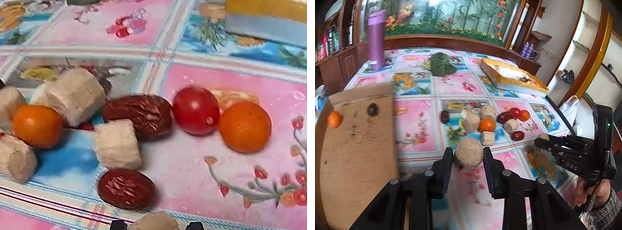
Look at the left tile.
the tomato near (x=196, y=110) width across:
29 mm
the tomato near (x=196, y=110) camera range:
180 mm
